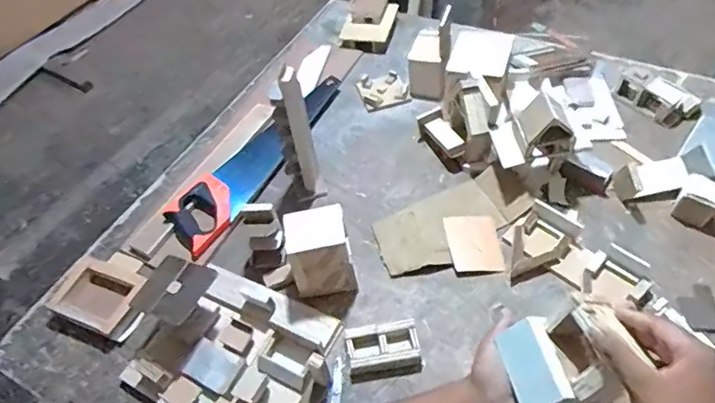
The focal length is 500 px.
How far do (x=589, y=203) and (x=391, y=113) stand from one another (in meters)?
0.467

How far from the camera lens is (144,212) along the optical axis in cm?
104.3

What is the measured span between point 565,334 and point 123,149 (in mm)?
2304

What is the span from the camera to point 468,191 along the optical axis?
963 mm

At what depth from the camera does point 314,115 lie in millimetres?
1183

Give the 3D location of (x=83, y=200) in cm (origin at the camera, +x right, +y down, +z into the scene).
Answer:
(-125.3, -0.6, 230.2)

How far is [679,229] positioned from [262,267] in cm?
75.7

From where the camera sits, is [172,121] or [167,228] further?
[172,121]

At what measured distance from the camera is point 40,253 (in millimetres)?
2193

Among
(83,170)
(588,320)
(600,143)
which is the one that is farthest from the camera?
(83,170)

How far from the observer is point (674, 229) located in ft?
2.966

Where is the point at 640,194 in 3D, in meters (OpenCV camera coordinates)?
(0.529, -0.013, 0.941)

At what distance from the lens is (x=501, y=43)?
1082mm

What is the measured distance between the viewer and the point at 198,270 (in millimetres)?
802

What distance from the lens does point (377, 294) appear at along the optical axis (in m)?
0.863

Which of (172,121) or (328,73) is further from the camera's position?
(172,121)

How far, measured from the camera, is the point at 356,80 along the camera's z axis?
1.229m

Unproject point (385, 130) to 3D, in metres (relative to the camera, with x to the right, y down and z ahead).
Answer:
(0.063, -0.160, 1.142)

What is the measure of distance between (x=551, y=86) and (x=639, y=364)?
2.868ft

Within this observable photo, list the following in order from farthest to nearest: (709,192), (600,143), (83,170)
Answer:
(83,170)
(600,143)
(709,192)

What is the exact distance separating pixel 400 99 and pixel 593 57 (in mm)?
448

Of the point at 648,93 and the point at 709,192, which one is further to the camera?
the point at 648,93

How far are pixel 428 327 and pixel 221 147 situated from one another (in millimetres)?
593
